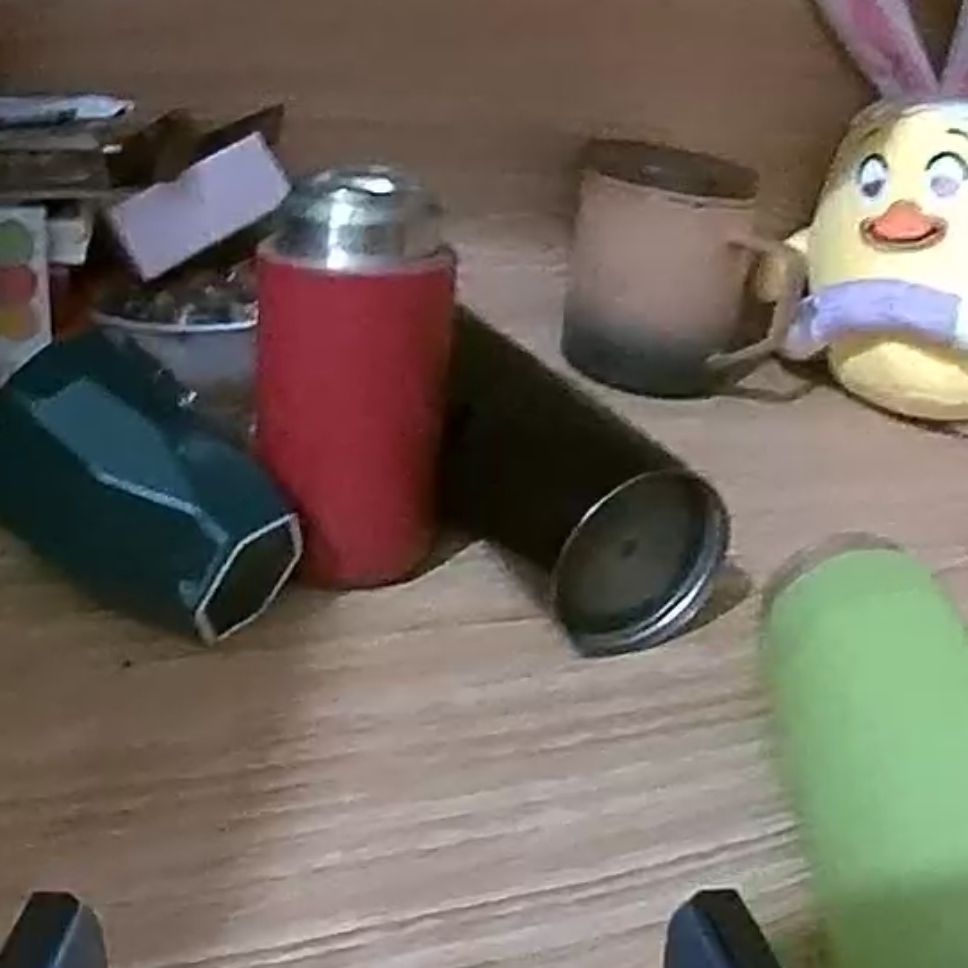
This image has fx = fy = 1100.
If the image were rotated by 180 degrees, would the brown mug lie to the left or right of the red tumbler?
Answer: left
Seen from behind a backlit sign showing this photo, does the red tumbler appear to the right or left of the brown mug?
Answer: right
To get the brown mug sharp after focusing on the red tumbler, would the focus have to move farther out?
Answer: yes
